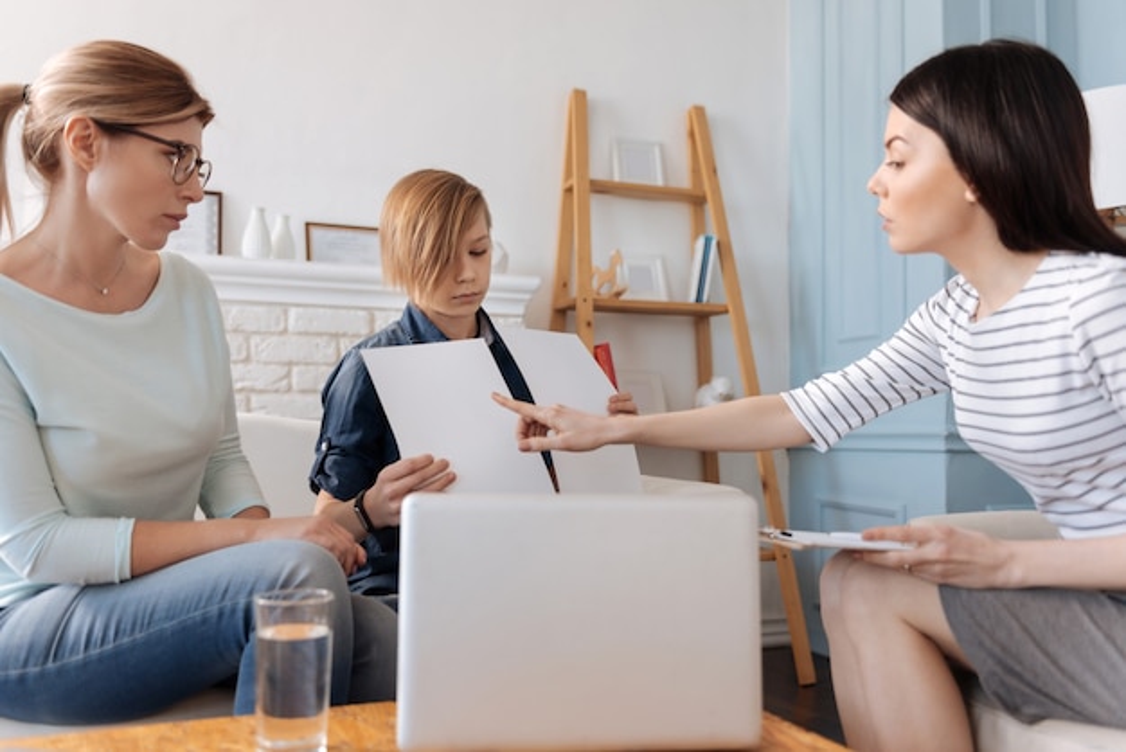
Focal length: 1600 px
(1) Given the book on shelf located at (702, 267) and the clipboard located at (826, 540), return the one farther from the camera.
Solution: The book on shelf
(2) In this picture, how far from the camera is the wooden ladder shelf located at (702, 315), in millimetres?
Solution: 4553 millimetres
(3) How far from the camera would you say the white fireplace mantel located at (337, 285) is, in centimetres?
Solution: 397.2 centimetres
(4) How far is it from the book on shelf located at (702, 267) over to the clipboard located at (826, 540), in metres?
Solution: 2.197 metres
